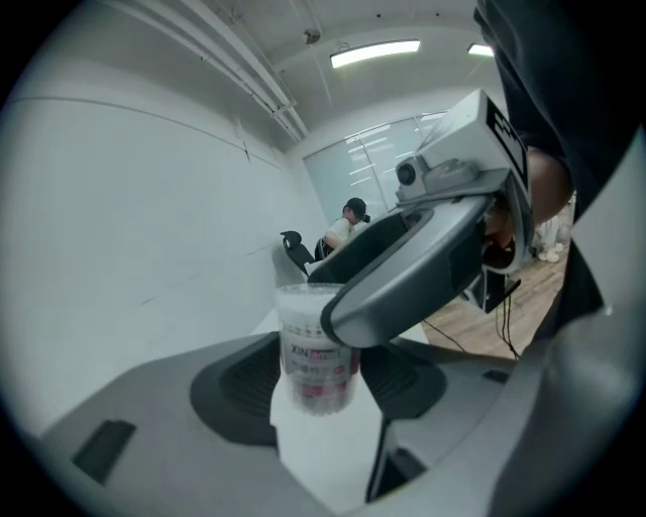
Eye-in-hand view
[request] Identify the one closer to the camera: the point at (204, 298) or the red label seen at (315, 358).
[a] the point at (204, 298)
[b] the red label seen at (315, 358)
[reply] b
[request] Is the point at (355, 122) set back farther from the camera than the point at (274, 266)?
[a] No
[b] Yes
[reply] b
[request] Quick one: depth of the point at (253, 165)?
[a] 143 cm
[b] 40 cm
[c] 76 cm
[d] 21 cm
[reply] a
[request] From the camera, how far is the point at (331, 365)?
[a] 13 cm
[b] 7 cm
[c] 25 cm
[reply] b
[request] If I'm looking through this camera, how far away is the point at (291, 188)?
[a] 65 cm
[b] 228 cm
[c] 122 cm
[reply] b
